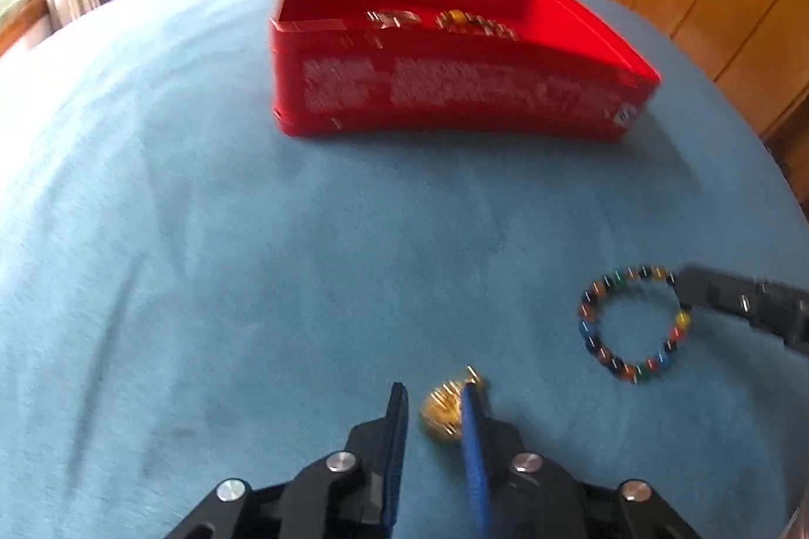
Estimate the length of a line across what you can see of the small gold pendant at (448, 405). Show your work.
True span ≈ 3.2 cm
Edge pixels: (432, 438), (469, 365)
Apparent span = √((469 - 432)² + (438 - 365)²) = 82 px
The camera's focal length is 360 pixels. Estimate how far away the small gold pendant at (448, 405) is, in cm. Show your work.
Distance = focal length · true span / apparent span = 360 · 3.2 / 82 = 14.0 cm
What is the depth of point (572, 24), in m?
0.24
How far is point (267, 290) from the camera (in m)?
0.14
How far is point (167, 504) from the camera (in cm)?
9.6
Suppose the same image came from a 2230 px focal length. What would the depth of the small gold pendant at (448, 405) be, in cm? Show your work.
Distance = focal length · true span / apparent span = 2230 · 3.2 / 82 = 87.0 cm
